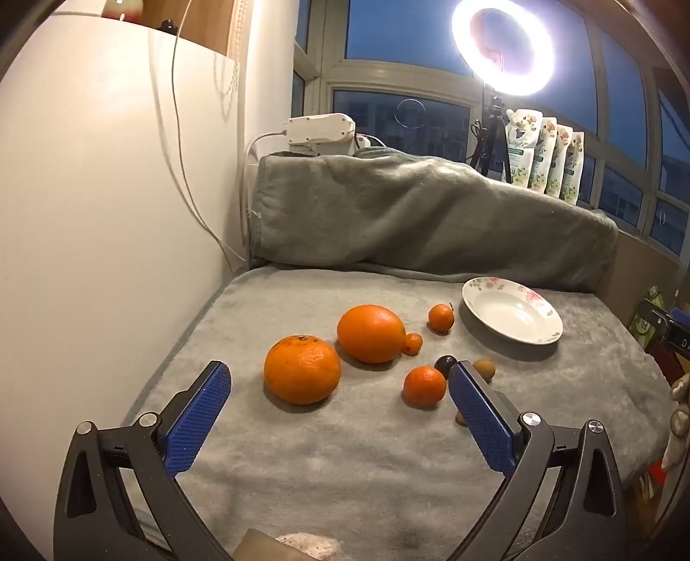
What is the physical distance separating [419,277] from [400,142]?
0.894m

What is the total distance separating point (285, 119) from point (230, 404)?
65.0 cm

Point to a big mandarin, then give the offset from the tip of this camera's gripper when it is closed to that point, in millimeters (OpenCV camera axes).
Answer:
(302, 369), offset (-30, 34, 80)

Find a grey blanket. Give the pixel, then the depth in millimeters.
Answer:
(328, 458), 179 millimeters

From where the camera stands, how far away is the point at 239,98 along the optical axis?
348 mm

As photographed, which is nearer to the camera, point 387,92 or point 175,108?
point 175,108

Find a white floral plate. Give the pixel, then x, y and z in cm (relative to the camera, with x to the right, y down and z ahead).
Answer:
[539, 335], at (29.4, 7.1, 30.2)

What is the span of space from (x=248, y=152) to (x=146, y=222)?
256 millimetres

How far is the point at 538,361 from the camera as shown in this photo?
0.267 meters

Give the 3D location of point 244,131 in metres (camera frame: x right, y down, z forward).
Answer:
(-0.166, -0.271, 0.384)

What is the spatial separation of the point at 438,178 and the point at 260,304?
34.1 cm

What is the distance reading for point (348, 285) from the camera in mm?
423

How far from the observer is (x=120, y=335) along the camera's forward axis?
0.628 ft

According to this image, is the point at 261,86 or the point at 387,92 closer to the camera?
the point at 261,86

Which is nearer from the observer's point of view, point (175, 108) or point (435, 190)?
point (175, 108)

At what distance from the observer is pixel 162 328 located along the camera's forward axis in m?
0.261

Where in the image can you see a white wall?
(95,207)

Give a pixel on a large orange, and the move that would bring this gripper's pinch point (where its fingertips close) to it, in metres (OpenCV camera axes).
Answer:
(372, 333), offset (0.034, 0.013, 0.134)

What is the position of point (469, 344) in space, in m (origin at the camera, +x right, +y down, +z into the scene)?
(0.168, 0.075, 0.308)

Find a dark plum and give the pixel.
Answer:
(445, 365)

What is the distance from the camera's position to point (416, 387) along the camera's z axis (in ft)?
0.718

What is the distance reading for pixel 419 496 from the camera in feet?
0.480

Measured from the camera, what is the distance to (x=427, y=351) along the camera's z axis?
29.9 centimetres
